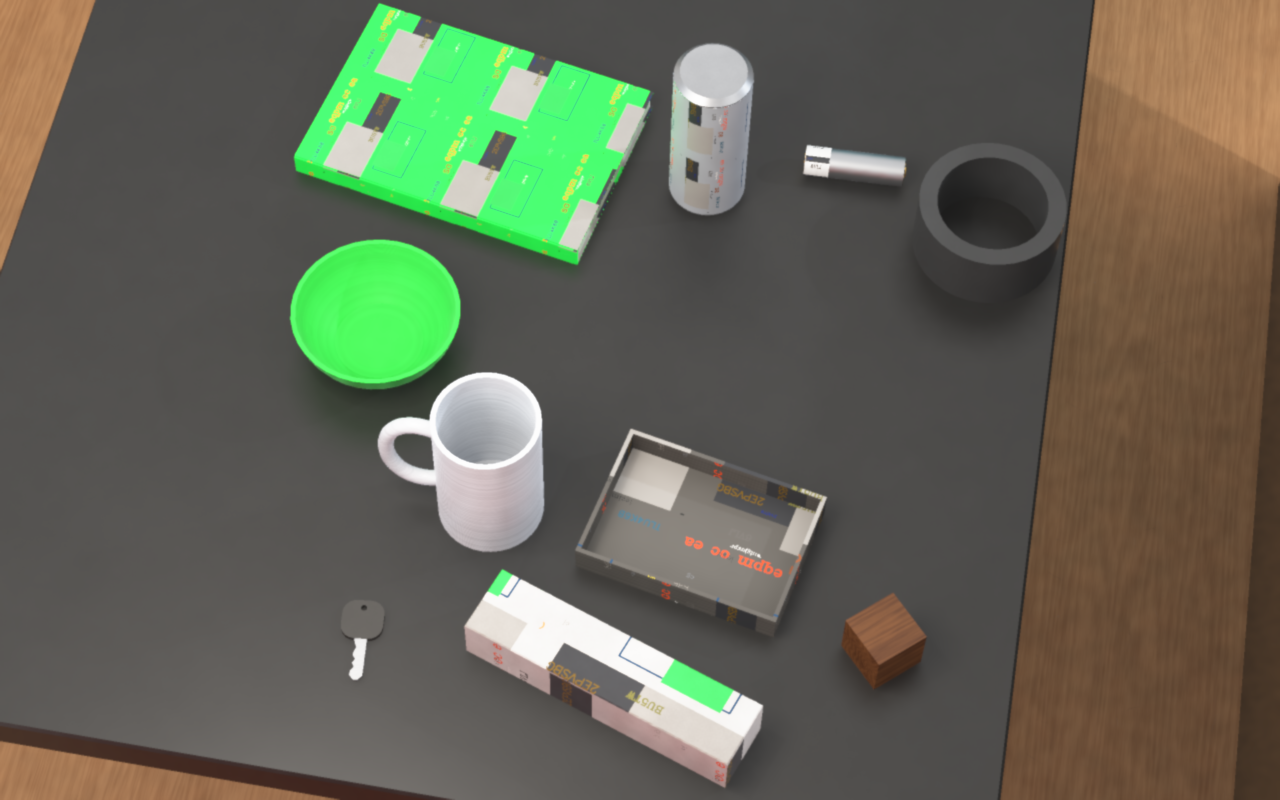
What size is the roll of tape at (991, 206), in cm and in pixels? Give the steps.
Real size ≈ 11.1 cm
Edges: (973, 300), (1004, 145)
Apparent size = √((1004 - 973)² + (300 - 145)²) = 158 px
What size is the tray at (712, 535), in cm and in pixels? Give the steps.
Real size ≈ 14.3 cm
Edges: (600, 495), (801, 568)
Apparent size = √((801 - 600)² + (568 - 495)²) = 214 px
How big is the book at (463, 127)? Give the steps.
Real size ≈ 21.5 cm
Edges: (334, 84), (617, 179)
Apparent size = √((617 - 334)² + (179 - 84)²) = 299 px
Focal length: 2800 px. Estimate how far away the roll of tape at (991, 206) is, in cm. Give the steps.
Distance = focal length × real size / apparent size = 2800 × 11.1 / 158 = 196.7 cm
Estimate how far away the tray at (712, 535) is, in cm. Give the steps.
Distance = focal length × real size / apparent size = 2800 × 14.3 / 214 = 187.1 cm
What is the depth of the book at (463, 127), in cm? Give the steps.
Distance = focal length × real size / apparent size = 2800 × 21.5 / 299 = 201.3 cm
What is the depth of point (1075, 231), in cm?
283.0
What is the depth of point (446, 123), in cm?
196.8
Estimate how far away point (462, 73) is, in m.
1.991
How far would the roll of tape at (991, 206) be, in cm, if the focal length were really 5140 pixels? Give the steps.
Distance = focal length × real size / apparent size = 5140 × 11.1 / 158 = 361.1 cm
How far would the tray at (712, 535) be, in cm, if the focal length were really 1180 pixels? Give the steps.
Distance = focal length × real size / apparent size = 1180 × 14.3 / 214 = 78.9 cm
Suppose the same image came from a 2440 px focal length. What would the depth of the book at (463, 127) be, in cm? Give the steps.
Distance = focal length × real size / apparent size = 2440 × 21.5 / 299 = 175.5 cm
